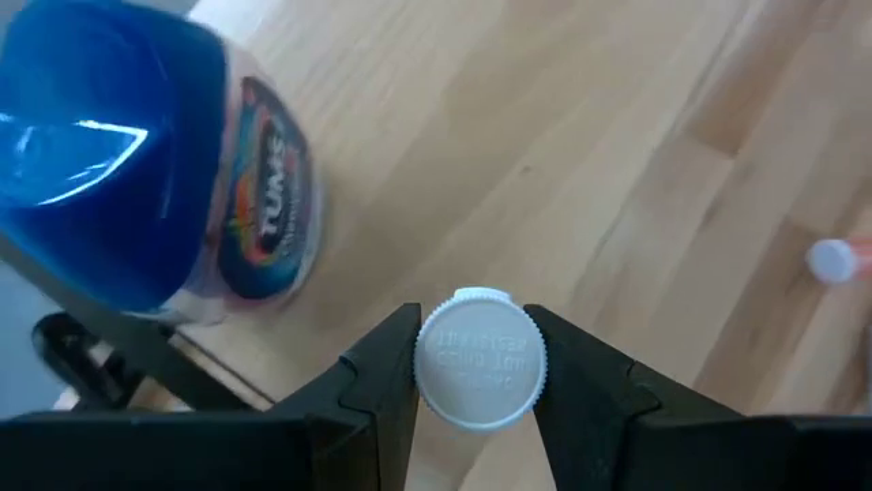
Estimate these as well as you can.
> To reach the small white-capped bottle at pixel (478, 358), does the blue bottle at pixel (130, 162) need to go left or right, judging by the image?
right
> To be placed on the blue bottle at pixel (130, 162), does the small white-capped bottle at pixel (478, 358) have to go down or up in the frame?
up
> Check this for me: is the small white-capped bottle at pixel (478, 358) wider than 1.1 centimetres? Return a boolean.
true
